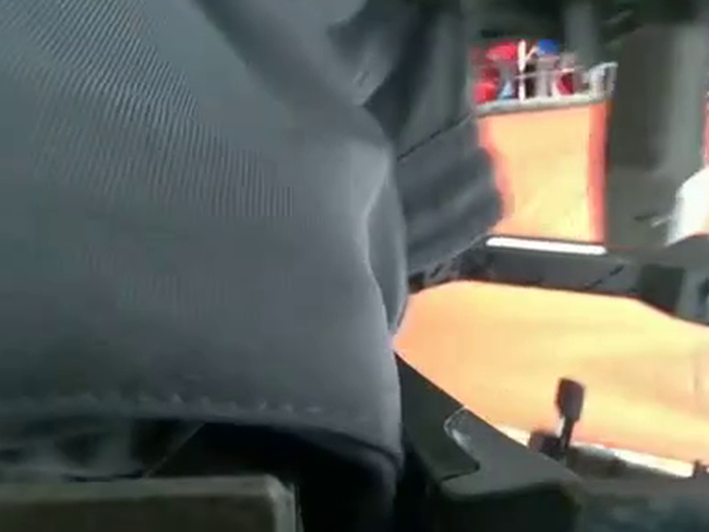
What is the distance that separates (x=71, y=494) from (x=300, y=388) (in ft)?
0.12

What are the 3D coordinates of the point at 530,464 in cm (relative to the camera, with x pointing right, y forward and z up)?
(1.8, 6.4, -2.0)

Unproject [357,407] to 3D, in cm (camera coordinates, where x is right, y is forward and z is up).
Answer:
(0.0, 7.1, -1.7)

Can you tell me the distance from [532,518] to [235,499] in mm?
20

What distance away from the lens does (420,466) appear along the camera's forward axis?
0.06 m

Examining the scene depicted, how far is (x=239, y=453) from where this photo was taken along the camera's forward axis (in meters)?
0.06

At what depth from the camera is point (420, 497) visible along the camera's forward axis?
63 millimetres

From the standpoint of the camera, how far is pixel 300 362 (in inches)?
2.80

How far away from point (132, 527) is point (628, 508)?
0.03 meters

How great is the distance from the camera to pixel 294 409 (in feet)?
0.23

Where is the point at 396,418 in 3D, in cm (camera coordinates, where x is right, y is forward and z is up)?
(0.5, 7.2, -1.8)

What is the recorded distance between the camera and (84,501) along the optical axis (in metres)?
0.03

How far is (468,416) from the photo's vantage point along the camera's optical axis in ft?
0.25

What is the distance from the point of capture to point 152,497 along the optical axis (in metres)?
0.03

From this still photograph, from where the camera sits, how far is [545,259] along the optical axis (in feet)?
1.85
